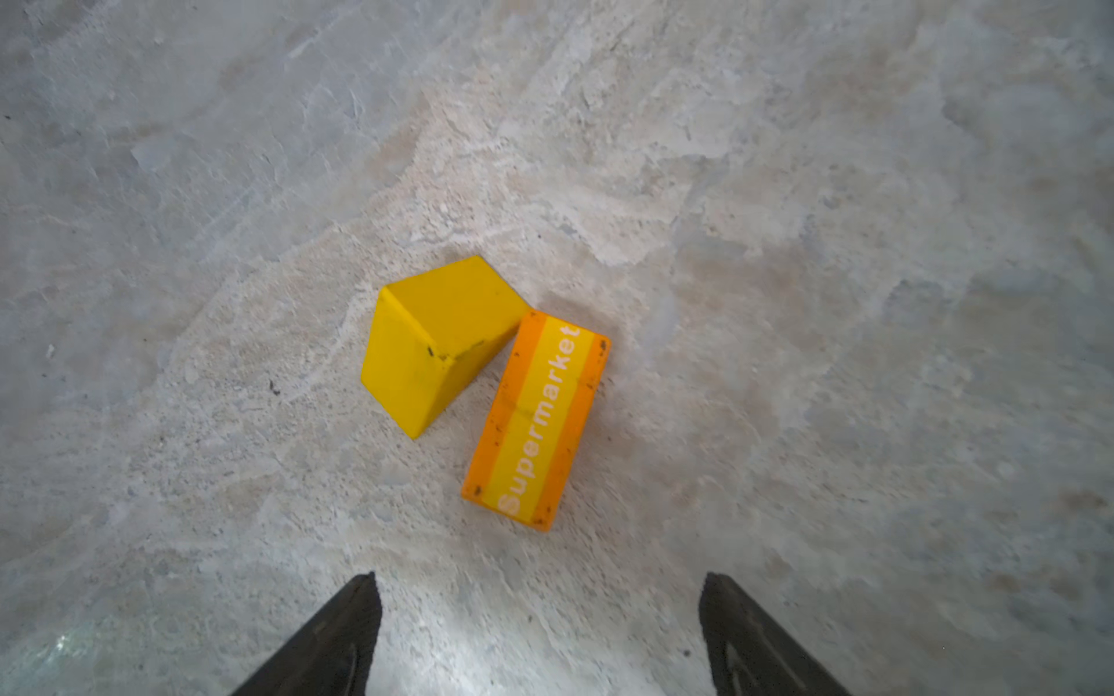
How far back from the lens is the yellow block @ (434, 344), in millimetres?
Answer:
105 millimetres.
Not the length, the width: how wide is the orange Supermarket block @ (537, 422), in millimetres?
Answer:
27 millimetres.
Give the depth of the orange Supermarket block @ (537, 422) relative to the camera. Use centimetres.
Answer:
11 centimetres.
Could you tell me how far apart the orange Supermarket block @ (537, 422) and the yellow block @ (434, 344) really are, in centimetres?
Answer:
4 centimetres.
